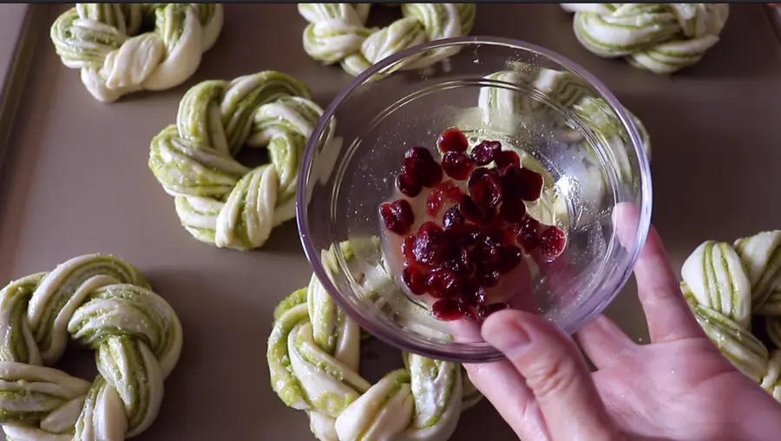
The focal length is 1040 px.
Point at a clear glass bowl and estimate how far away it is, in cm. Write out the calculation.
Position in the image: (482, 109)
Opposite edges: (297, 206), (646, 156)
Apparent span = sqrt((646 - 297)^2 + (206 - 156)^2) = 353 px
Real span ≈ 13.1 cm
Depth = focal length * real span / apparent span = 1040 * 13.1 / 353 = 38.6 cm
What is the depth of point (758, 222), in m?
0.44
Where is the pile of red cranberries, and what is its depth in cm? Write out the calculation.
Position in the image: (467, 223)
Opposite edges: (460, 317), (465, 136)
Apparent span = sqrt((465 - 460)^2 + (317 - 136)^2) = 181 px
Real span ≈ 6.5 cm
Depth = focal length * real span / apparent span = 1040 * 6.5 / 181 = 37.3 cm
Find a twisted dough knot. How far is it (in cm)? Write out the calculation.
Position in the image: (213, 150)
Opposite edges: (196, 237), (276, 72)
Apparent span = sqrt((276 - 196)^2 + (237 - 72)^2) = 183 px
Real span ≈ 7.6 cm
Depth = focal length * real span / apparent span = 1040 * 7.6 / 183 = 43.2 cm
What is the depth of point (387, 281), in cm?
37.5
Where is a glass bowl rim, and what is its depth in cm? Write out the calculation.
Position in the image: (462, 348)
Opposite edges: (314, 273), (629, 119)
Apparent span = sqrt((629 - 314)^2 + (273 - 119)^2) = 351 px
Real span ≈ 11.7 cm
Depth = focal length * real span / apparent span = 1040 * 11.7 / 351 = 34.7 cm
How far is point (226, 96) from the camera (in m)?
0.45
